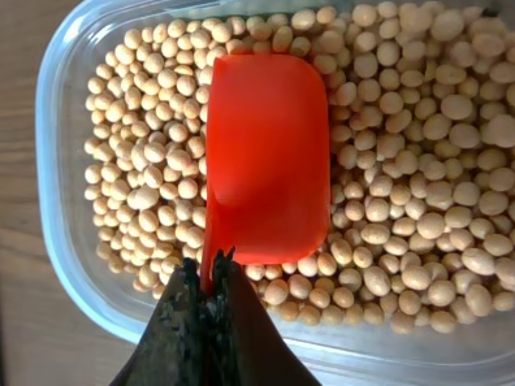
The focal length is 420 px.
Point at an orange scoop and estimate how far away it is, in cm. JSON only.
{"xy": [267, 107], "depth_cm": 11.2}
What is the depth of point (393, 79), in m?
0.119
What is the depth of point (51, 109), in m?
0.150
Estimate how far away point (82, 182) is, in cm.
15.7
